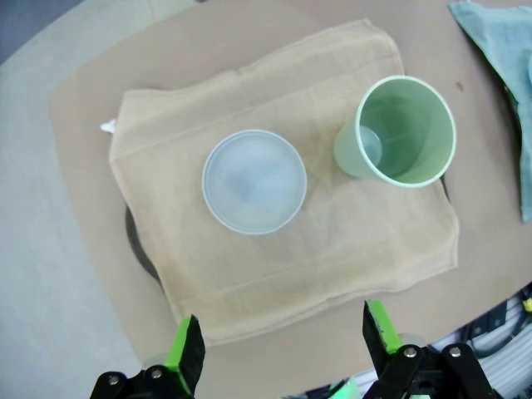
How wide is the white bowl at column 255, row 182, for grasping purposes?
120 mm.
